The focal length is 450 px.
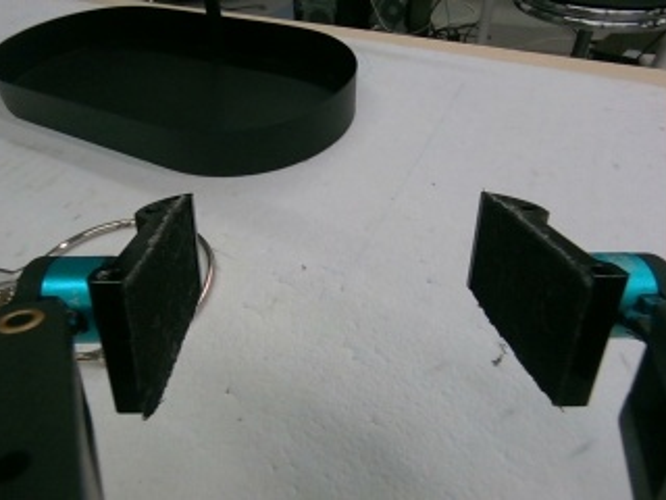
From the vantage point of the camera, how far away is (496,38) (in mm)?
1953

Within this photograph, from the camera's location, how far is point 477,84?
1.085ft

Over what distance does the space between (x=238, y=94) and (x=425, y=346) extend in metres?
0.237

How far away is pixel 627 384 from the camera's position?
6.45 inches

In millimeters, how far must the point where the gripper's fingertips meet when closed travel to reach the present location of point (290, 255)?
100

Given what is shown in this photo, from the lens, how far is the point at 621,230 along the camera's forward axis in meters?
0.221

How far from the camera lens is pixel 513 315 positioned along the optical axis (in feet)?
0.319

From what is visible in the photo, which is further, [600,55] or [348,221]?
[600,55]

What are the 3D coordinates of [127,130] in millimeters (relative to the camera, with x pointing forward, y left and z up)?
(256, 120, 70)

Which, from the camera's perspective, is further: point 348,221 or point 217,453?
point 348,221

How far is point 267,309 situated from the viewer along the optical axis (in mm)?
189

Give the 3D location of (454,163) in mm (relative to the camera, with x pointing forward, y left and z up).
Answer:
(262, -68, 49)

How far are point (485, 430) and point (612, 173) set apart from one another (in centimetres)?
17.1

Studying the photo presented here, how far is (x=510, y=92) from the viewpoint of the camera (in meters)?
0.321

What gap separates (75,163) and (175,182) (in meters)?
0.073

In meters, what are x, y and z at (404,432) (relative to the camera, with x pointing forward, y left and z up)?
(0.152, -0.024, -0.060)

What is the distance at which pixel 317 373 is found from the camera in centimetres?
16.7

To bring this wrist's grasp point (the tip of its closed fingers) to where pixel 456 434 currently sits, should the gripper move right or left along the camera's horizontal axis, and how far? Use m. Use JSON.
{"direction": "right", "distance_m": 0.040}

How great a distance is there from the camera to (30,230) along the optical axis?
226 millimetres

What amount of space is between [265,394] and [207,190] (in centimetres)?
13.0

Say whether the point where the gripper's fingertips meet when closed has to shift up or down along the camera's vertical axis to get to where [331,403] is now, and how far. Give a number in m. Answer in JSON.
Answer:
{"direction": "down", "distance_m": 0.047}

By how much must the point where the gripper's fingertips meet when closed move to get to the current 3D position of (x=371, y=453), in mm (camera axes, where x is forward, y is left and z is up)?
(34, -12, -59)

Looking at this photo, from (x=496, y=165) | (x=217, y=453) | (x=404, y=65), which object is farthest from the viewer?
(x=404, y=65)

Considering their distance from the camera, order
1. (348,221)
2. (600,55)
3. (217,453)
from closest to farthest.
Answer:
1. (217,453)
2. (348,221)
3. (600,55)

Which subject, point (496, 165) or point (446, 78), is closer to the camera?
point (496, 165)

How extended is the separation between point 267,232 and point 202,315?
5.5 cm

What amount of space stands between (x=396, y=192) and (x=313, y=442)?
0.138 m
